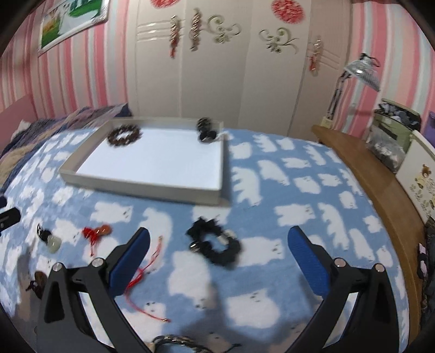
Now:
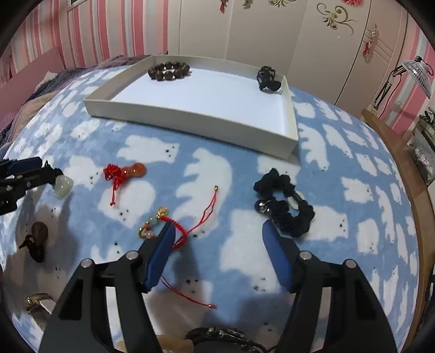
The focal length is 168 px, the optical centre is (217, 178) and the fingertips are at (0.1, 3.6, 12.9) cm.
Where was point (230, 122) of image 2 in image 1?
[166, 187]
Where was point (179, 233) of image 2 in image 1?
[137, 271]
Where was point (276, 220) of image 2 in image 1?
[207, 255]
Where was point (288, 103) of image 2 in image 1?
[221, 153]
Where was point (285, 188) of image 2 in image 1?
[213, 230]
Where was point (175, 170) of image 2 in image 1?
[131, 227]
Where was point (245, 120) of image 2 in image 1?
[178, 181]
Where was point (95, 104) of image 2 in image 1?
[68, 176]
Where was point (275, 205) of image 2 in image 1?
[202, 245]
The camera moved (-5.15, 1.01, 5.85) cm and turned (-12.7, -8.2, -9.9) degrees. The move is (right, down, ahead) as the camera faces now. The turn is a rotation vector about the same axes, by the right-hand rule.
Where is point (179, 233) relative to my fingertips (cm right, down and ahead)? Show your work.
In image 1: (137, 271)
Lens distortion: too large to triangulate
Depth by eye ≈ 13.5 cm
Right of the camera ≈ -3.3 cm
Down from the camera ≈ 4.7 cm
From the fingertips = (right, down, depth) - fingertips = (-3.3, 4.7, 13.5) - (0.1, 3.6, 12.9) = (-3.4, 1.1, 0.6) cm
Between the fingers? maybe
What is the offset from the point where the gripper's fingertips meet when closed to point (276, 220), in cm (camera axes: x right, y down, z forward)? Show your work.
In image 1: (207, 255)
Lens distortion: too large to triangulate
Depth by eye ≈ 14.1 cm
Right of the camera ≈ 5.3 cm
Down from the camera ≈ 3.8 cm
From the fingertips = (right, down, depth) - fingertips = (5.3, 3.8, 14.1) - (0.1, 3.6, 12.9) = (5.2, 0.2, 1.2) cm
Between the fingers? no
